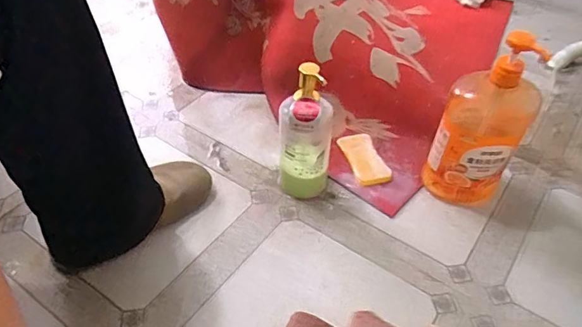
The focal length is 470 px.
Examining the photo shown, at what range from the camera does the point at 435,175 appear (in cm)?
70.2

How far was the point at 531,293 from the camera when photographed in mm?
609

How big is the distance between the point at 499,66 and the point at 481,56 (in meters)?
0.53

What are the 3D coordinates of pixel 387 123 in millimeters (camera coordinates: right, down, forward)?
(169, -69, 823)

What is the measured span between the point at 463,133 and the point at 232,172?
0.35 metres

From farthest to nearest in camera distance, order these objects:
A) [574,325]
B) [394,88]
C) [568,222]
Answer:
[394,88]
[568,222]
[574,325]

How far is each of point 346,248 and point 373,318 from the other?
200 millimetres

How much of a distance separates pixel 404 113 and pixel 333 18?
211mm

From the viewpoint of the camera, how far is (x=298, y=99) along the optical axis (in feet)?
2.03

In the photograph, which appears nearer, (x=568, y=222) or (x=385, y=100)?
(x=568, y=222)

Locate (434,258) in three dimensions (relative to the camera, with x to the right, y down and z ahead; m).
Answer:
(0.199, 0.131, 0.647)

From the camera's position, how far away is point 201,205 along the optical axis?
702 millimetres

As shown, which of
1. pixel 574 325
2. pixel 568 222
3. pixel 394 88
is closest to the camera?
pixel 574 325

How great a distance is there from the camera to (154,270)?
2.078 feet

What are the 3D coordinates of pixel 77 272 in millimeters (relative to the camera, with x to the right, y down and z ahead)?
(-281, 144, 628)

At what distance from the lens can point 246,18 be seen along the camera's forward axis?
93.3 centimetres

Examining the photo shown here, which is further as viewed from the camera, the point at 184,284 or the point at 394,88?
the point at 394,88

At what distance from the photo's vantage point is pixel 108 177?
1.902 feet

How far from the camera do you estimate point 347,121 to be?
84.4cm

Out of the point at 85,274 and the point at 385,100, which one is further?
the point at 385,100

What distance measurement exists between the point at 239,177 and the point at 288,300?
22.9cm

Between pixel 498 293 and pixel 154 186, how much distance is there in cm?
47.4

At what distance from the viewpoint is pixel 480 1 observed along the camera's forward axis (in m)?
1.11
